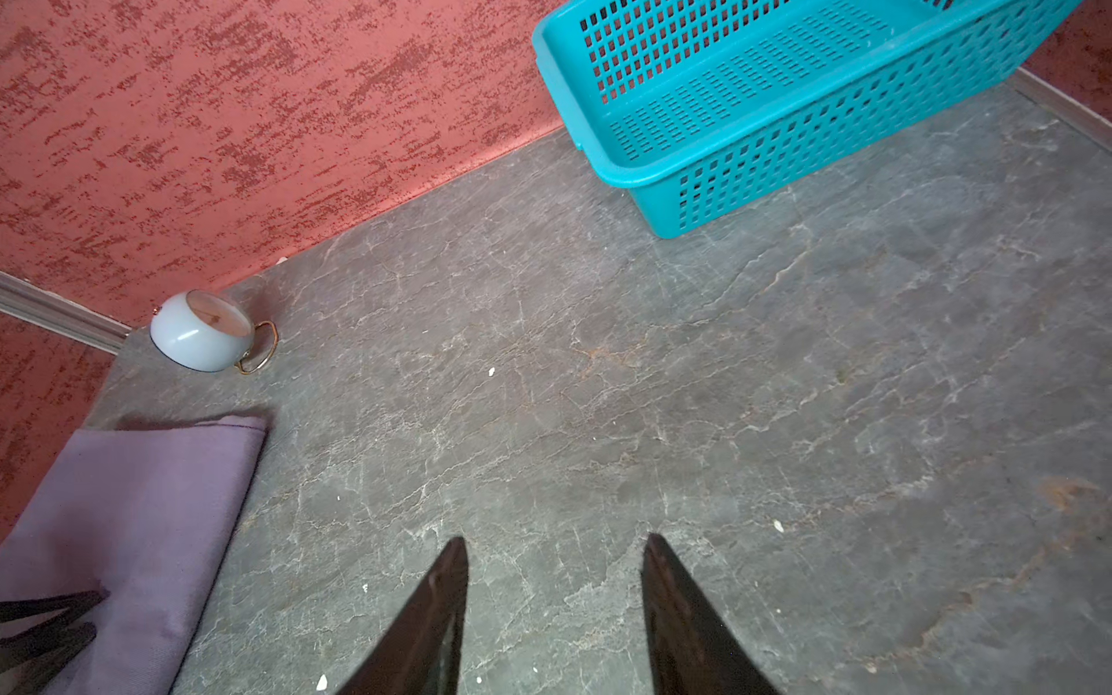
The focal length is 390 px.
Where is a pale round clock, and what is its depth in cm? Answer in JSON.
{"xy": [201, 330], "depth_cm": 41.3}
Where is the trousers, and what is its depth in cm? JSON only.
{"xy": [138, 511], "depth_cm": 42.7}
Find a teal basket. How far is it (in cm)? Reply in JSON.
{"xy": [782, 157], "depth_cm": 28.5}
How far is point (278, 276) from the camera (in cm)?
55.6
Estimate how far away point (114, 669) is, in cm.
33.5
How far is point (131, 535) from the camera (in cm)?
41.3
